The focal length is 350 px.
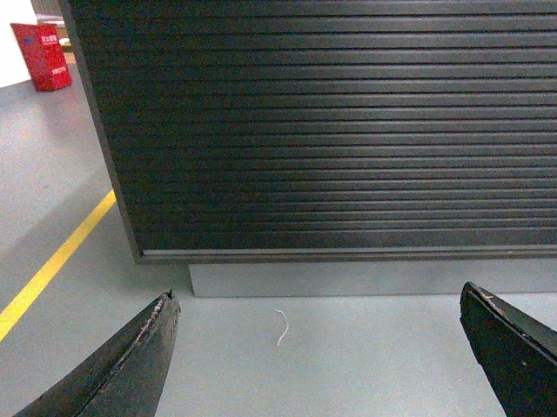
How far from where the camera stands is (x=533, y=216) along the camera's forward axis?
27.99 inches

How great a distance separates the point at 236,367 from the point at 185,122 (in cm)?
49.2

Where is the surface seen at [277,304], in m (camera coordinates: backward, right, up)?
(-0.854, -0.024, -0.219)

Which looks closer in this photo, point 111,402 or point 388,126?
point 111,402

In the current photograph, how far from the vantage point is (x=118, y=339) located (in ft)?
0.264

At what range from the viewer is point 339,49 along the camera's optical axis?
555 millimetres

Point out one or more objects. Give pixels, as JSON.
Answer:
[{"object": "red box", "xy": [40, 58]}]

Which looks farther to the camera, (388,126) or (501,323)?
(388,126)

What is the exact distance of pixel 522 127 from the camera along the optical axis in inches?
24.41

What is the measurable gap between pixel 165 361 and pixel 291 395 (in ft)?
2.123

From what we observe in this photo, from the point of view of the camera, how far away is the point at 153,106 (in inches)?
23.53

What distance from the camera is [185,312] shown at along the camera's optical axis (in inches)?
32.53

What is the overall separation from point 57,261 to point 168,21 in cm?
80.0

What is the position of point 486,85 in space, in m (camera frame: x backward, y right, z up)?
(-0.585, 0.335, 0.219)

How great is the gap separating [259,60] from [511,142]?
47.3cm

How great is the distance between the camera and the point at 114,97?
591 millimetres

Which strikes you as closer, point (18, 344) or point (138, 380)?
point (138, 380)

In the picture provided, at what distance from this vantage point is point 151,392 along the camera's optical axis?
0.279 feet
